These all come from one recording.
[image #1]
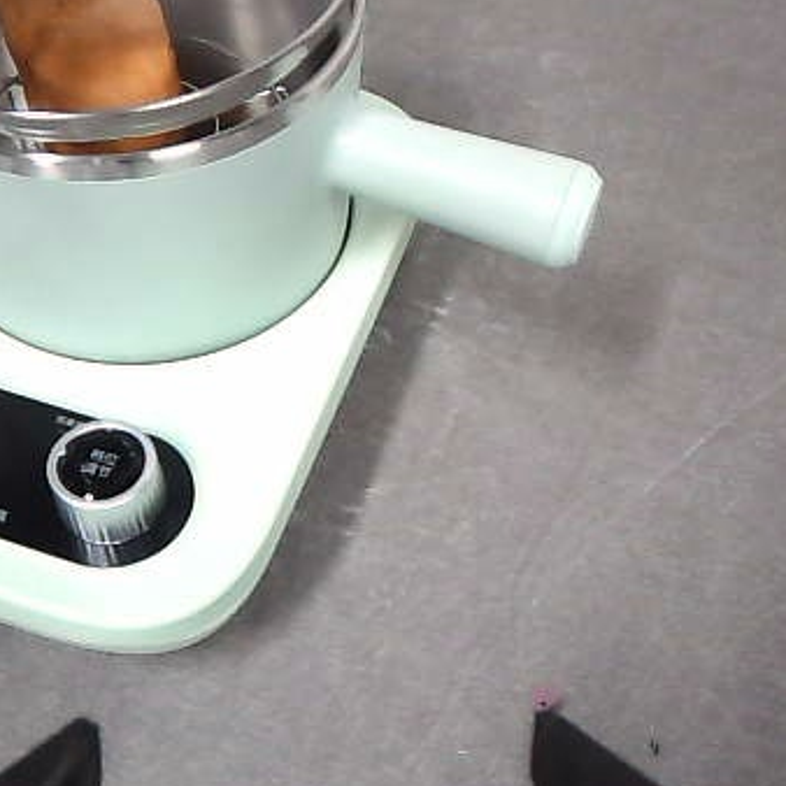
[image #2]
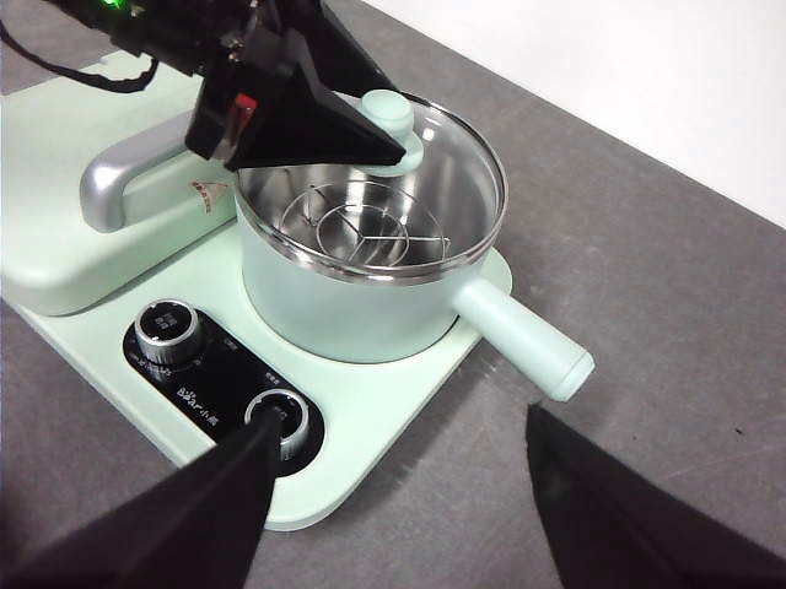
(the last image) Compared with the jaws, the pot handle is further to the right in the image.
